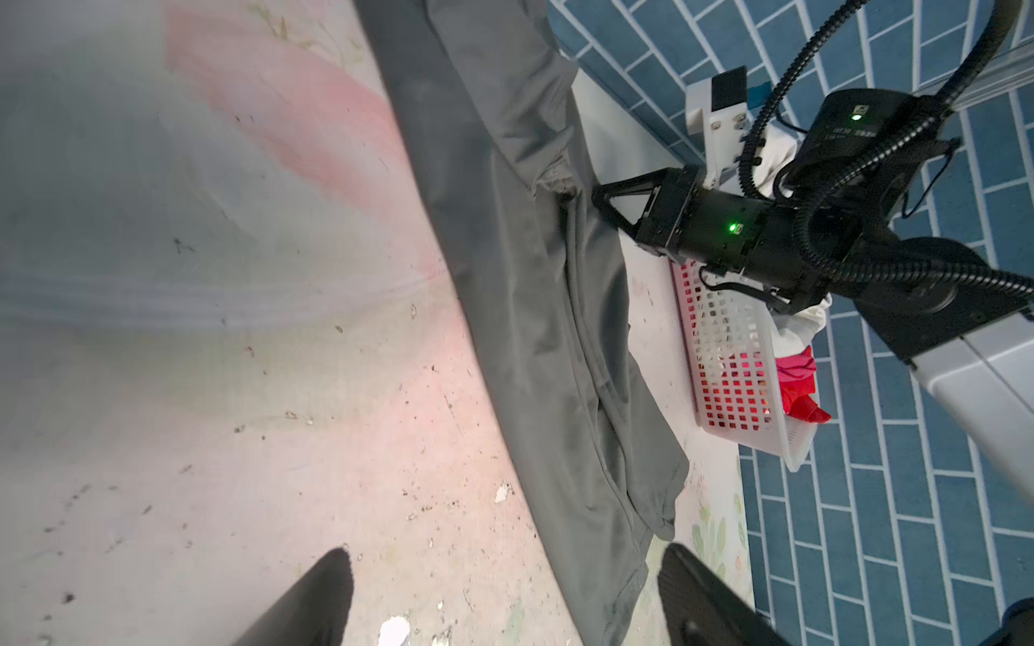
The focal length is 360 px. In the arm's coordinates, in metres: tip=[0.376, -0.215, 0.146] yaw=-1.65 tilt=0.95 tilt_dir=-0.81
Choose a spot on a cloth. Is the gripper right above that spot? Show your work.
Cloth: at (475, 72)
Going straight down, the gripper lands at: (325, 493)
Error right in the image ≈ 0.074 m
Error up in the image ≈ 0.274 m
Image right, in the arm's axes = (cos(yaw), sin(yaw)) = (cos(-1.65), sin(-1.65)) = (-0.079, -0.997)
Image up, in the arm's axes = (-sin(yaw), cos(yaw)) = (0.997, -0.079)
Move = error right × image right + error up × image up = 0.074 × (-0.079, -0.997) + 0.274 × (0.997, -0.079) = (0.267, -0.095) m
New position = tip + move = (0.376, -0.215) + (0.267, -0.095) = (0.643, -0.310) m
Distance to move = √(0.267² + (-0.095)²) = 0.283 m
Lined up (within 0.02 m)? 0.283 ≥ 0.02, so no
